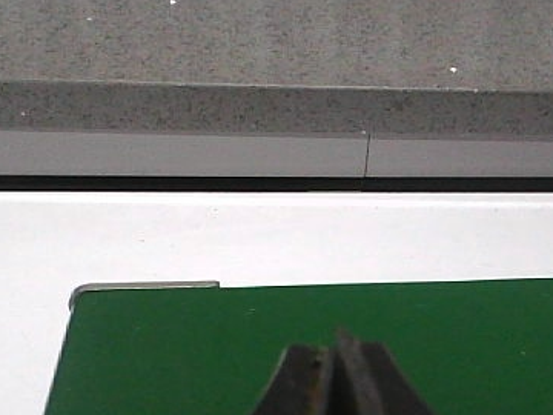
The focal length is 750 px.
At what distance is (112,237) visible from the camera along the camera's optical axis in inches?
22.36

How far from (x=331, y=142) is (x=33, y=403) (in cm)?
28.5

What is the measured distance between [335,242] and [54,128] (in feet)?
0.75

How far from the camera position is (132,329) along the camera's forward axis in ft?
1.30

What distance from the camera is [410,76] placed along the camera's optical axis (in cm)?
57.0

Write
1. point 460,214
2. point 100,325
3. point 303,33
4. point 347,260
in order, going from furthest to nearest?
point 303,33 → point 460,214 → point 347,260 → point 100,325

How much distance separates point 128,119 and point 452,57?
25.7cm

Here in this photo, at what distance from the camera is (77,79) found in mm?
562

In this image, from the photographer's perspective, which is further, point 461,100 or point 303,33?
point 303,33

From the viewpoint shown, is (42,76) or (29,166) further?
(29,166)

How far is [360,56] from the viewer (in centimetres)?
59.6

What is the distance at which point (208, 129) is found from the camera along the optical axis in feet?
1.91

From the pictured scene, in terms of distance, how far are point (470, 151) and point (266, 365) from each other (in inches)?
11.78

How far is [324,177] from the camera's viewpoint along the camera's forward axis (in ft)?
2.02

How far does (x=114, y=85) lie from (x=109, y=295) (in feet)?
0.66

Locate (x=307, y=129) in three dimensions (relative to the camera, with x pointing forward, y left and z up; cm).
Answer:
(58.1, -2.4, 6.0)

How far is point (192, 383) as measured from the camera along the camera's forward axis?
14.49 inches

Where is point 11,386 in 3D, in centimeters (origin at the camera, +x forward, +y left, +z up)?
(45.4, 15.4, -10.5)

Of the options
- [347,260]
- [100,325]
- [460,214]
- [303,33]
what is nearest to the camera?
[100,325]

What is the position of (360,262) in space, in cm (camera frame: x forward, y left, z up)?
(54.5, -6.1, -4.0)

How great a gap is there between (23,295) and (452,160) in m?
0.34

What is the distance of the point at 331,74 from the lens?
57.1 cm
